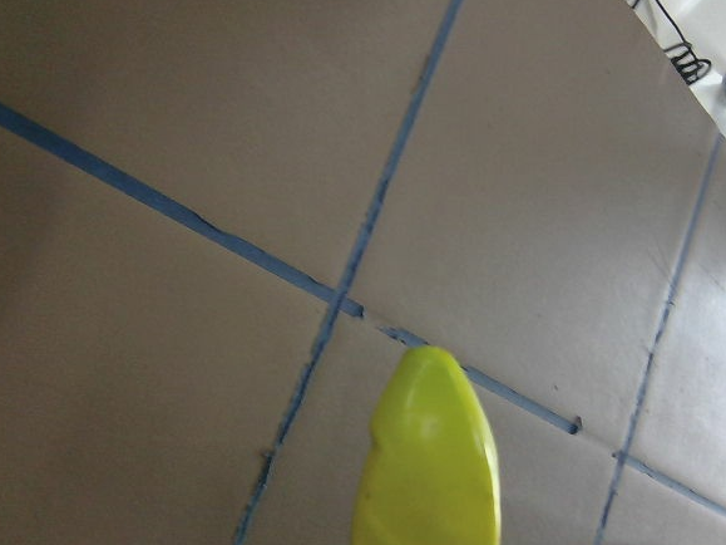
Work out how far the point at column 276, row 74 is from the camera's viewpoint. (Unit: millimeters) 373 millimeters
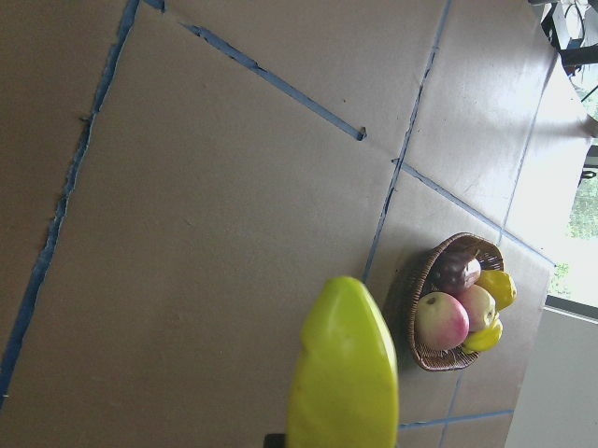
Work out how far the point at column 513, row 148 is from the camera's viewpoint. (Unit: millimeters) 855 millimeters
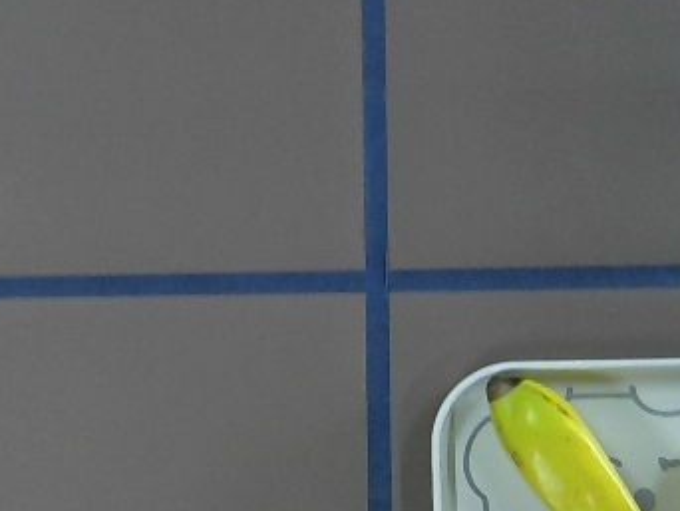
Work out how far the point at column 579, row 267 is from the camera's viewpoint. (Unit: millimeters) 407 millimeters
